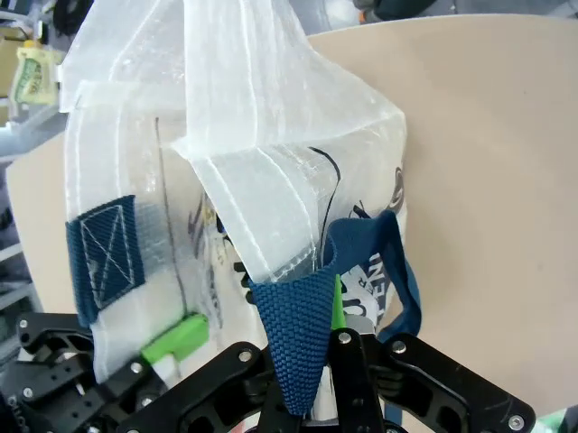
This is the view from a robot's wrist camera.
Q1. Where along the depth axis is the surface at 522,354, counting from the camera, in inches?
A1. 13.0 in

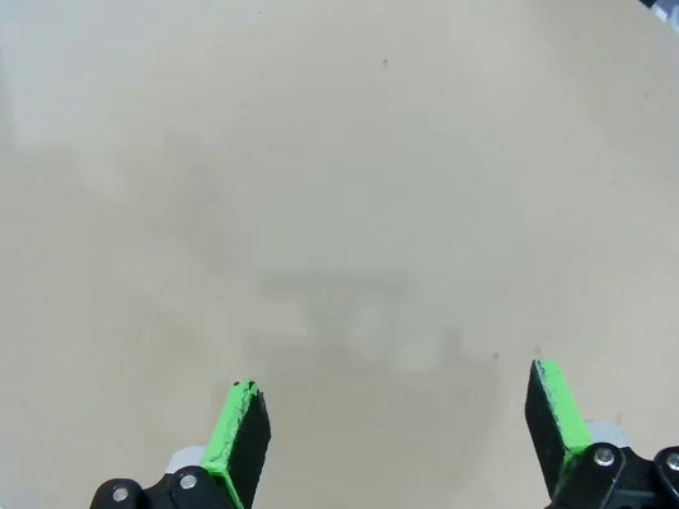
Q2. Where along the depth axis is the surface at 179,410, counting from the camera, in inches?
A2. 9.7 in

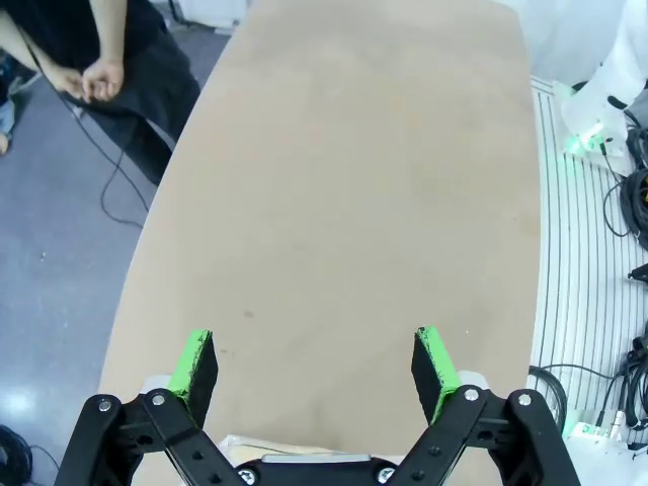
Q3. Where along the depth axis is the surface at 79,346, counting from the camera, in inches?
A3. 47.8 in

